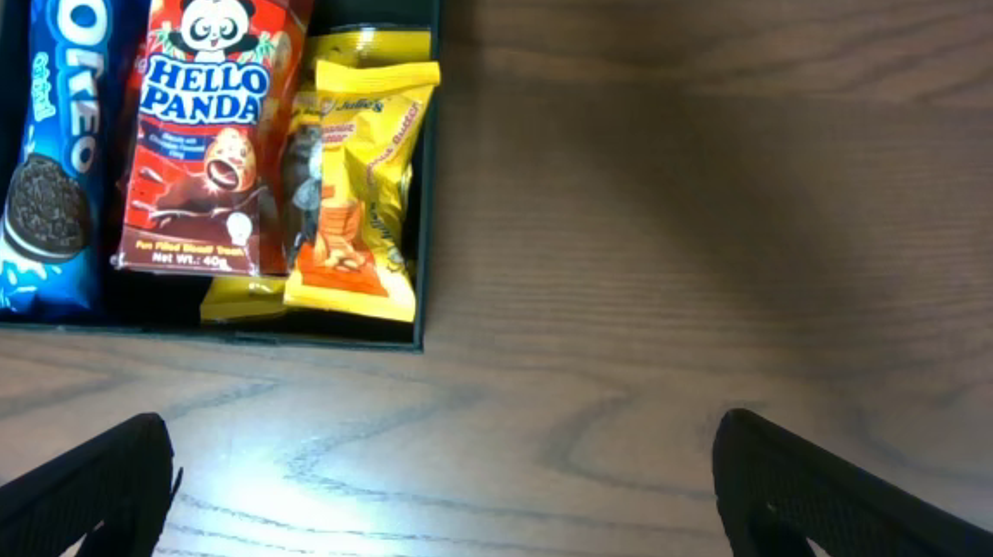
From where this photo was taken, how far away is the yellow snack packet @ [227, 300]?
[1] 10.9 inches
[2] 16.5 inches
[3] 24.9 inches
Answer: 1
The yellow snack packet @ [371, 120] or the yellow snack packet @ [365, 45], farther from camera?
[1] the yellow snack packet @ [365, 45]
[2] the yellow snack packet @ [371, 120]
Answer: 1
